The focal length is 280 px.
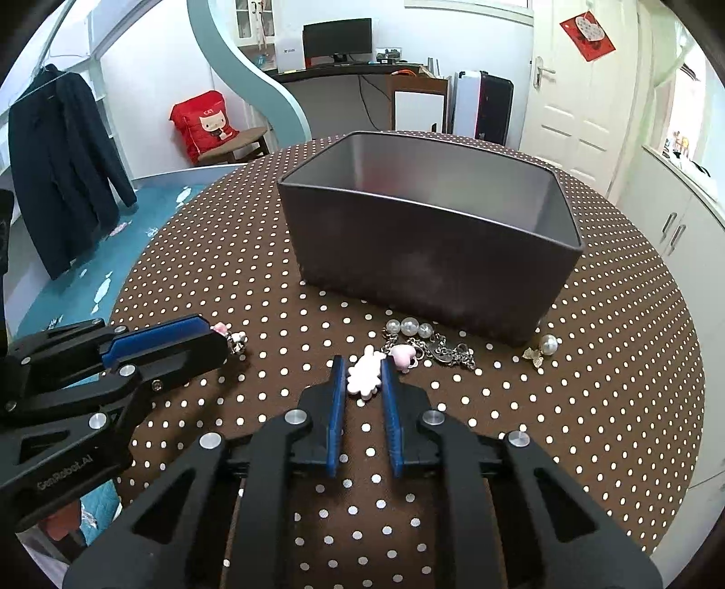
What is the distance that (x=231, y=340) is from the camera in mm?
133

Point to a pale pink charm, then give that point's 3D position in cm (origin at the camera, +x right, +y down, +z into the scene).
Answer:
(403, 357), at (1.9, 2.9, 12.8)

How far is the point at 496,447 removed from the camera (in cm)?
6.7

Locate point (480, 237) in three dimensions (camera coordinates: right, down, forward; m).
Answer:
(0.046, -0.023, 0.100)

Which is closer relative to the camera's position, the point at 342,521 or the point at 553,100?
the point at 342,521

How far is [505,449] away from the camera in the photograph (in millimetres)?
62

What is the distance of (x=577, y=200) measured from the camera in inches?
9.71

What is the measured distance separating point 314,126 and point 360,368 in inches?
97.11

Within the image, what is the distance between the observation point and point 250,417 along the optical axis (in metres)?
0.117

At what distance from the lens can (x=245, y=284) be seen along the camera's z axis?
0.579 ft

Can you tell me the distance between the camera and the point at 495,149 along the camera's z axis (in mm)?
343

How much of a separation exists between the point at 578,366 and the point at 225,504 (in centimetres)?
17.5

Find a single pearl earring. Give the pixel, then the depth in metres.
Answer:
[543, 347], 0.126 metres

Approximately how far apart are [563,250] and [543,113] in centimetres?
207.9

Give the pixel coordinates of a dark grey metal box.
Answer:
(431, 253)

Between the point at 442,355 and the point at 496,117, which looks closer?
the point at 442,355

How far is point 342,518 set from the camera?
0.283ft

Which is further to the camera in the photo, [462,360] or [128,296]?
[128,296]

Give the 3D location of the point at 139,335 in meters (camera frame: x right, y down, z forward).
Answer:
(-0.103, 0.018, 0.099)

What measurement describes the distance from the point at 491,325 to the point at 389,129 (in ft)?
7.249
